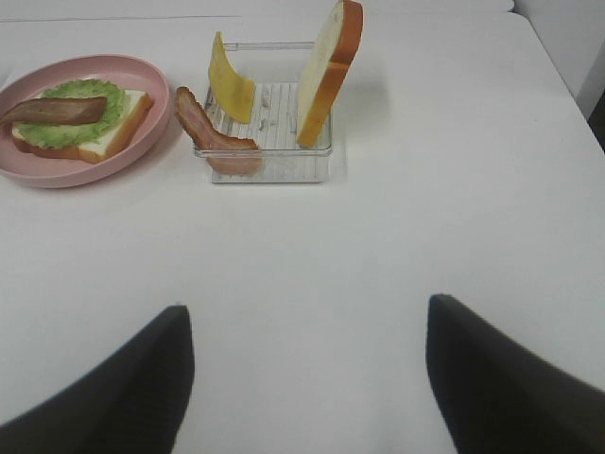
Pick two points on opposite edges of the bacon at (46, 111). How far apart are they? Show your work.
True size ~ 10.2 cm
Opposite edges: (7, 112), (104, 110)
Size in the image = sqrt((104 - 7)**2 + (112 - 110)**2) = 97 px
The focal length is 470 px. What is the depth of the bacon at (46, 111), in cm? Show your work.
Distance = focal length * true size / size in the image = 470 * 10.2 / 97 = 49.4 cm
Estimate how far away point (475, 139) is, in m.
0.50
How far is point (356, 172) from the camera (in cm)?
47.9
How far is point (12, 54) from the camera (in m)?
0.64
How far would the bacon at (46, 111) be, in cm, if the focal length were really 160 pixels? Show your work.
Distance = focal length * true size / size in the image = 160 * 10.2 / 97 = 16.8 cm
